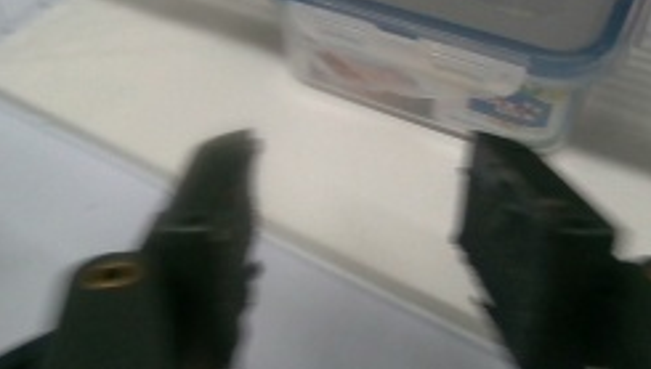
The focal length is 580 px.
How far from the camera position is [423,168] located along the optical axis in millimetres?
208

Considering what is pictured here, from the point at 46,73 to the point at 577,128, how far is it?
0.738ft

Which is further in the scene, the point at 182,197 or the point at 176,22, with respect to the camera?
the point at 176,22

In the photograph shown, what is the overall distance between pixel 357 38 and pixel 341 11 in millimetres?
11

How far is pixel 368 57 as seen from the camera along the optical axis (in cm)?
20.1

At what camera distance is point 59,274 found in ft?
0.668

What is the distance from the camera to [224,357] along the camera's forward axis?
8.2cm

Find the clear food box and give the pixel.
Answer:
(463, 9)

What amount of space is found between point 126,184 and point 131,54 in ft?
0.220

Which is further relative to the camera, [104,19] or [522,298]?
[104,19]

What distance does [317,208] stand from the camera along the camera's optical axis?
20.0 cm

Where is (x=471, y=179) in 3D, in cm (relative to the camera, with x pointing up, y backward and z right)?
(0.1, -10.8, 2.7)

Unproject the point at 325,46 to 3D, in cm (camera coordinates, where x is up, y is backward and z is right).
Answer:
(5.1, -20.9, 0.0)

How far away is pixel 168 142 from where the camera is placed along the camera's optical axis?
22.3 centimetres

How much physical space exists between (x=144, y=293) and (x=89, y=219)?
16.6 centimetres

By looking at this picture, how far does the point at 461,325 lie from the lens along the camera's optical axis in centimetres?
18.2

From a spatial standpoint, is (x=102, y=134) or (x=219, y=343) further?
(x=102, y=134)

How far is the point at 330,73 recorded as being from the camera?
8.74 inches
